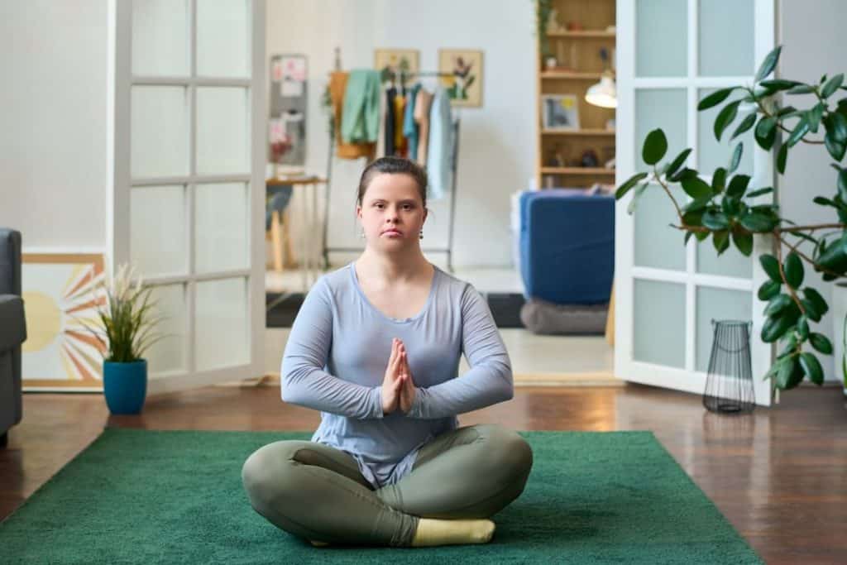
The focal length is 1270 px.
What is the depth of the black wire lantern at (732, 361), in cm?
487.1
